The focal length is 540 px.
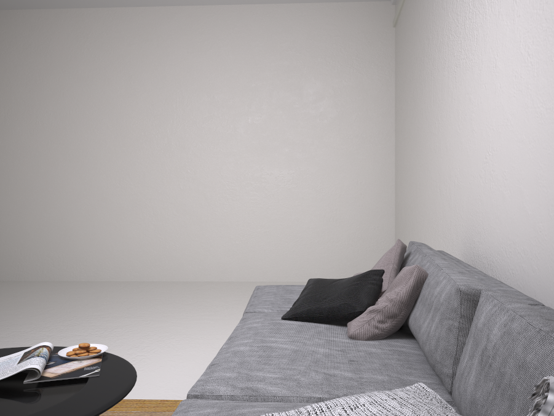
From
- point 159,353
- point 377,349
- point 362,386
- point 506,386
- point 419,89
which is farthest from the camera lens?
point 419,89

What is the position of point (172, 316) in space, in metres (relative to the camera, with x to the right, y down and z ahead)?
(-0.88, 0.91, 4.67)

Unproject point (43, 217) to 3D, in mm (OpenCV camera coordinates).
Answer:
(-2781, 114, 6657)

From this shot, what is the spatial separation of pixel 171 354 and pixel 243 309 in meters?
1.36

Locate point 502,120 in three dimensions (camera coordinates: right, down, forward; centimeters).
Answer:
(94, -36, 224)

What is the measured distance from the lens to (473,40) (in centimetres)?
270

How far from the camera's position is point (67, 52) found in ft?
21.5

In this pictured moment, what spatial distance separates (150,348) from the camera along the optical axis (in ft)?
12.1

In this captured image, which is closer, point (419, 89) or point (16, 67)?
point (419, 89)

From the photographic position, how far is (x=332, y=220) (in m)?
6.30

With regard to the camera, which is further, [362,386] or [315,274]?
[315,274]

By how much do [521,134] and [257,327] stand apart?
1.31m

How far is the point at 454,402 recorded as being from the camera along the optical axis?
5.14 ft

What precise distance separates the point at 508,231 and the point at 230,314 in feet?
9.71

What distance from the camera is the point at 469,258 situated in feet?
9.14

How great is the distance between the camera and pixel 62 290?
598cm

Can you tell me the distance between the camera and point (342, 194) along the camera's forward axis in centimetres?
628

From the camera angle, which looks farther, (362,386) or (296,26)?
(296,26)

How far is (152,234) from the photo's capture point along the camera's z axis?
6521mm

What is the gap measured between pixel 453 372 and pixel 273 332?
844 millimetres

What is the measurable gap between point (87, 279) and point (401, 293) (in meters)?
5.30

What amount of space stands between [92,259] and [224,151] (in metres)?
2.04

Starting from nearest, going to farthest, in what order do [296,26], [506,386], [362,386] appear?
[506,386], [362,386], [296,26]
